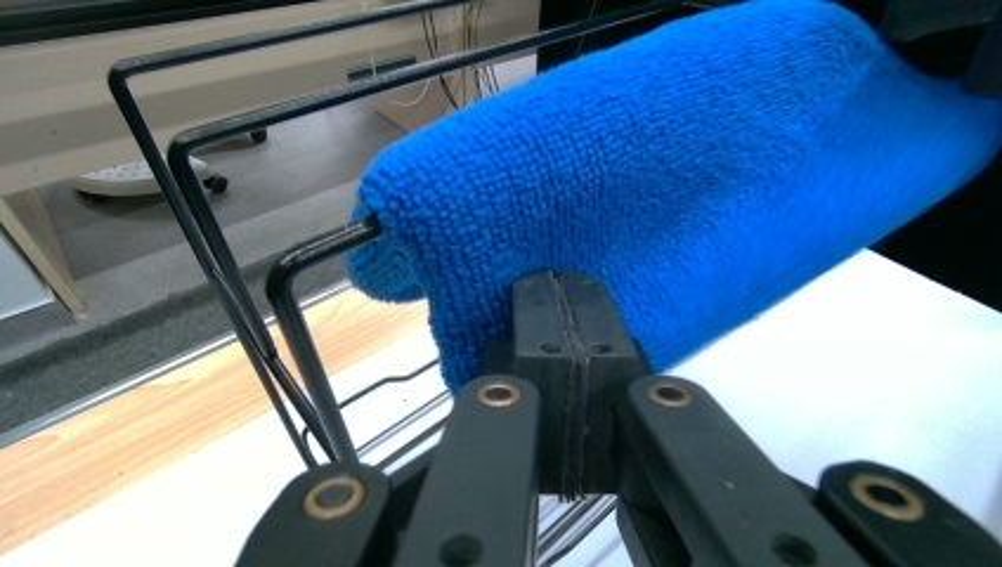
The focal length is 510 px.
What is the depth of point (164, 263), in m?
1.373
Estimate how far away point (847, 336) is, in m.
0.436
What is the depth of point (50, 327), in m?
1.191
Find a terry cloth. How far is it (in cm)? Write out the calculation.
Pixel: (691, 168)
Edges: (611, 50), (737, 325)
Apparent span = sqrt((737 - 611)^2 + (325 - 50)^2) = 302 px
Actual span: about 8.5 cm
Depth = focal length * actual span / apparent span = 510 * 8.5 / 302 = 14.4 cm
